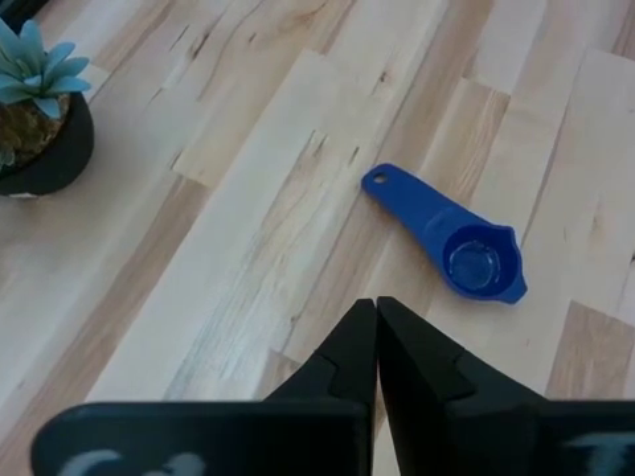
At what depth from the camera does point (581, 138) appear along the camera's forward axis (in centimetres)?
33.2

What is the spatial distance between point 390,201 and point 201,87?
0.607 ft

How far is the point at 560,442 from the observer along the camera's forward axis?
3.5 centimetres

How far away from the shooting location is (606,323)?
0.923 ft

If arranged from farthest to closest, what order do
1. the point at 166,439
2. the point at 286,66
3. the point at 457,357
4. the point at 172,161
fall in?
the point at 286,66 > the point at 172,161 > the point at 457,357 > the point at 166,439

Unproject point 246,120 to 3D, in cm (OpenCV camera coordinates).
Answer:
(-5.6, -9.3, 34.4)

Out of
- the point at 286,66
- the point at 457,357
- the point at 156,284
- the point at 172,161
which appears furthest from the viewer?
the point at 286,66

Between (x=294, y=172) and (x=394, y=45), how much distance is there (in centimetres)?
15.0

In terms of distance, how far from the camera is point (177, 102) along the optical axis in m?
0.352

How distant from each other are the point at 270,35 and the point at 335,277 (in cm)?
22.4

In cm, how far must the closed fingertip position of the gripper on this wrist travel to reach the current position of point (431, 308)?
19.2

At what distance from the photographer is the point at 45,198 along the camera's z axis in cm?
32.4

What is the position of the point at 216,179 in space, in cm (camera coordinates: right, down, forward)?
(-7.6, -4.4, 32.7)

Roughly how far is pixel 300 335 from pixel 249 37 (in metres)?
0.259

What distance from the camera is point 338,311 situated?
28.9 cm

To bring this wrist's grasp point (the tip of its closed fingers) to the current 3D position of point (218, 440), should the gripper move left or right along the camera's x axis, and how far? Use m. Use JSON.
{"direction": "left", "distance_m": 0.023}

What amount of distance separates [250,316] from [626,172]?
305 mm

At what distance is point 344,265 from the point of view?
301 millimetres

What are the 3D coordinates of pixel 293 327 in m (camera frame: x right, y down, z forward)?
(-0.016, 0.060, 0.287)

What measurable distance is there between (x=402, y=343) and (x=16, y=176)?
282 millimetres

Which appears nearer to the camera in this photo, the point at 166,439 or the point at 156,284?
the point at 166,439

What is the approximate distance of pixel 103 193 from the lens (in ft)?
1.065

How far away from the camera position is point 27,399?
0.275 m

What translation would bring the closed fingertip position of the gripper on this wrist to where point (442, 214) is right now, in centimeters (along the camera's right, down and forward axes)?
(7.0, -3.6, 17.9)

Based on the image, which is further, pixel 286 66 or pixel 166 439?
pixel 286 66

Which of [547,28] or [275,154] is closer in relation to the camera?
[275,154]

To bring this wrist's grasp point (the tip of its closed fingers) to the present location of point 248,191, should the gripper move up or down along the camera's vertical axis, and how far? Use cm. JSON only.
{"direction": "up", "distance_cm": 5.5}
